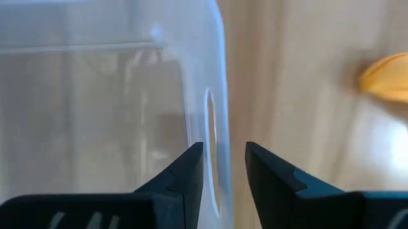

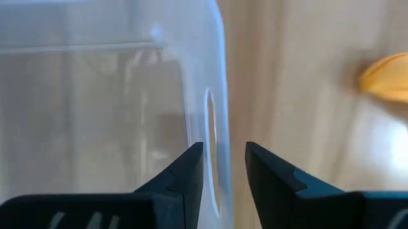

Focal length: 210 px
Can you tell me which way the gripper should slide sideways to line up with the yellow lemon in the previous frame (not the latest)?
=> right
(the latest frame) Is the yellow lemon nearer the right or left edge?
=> right
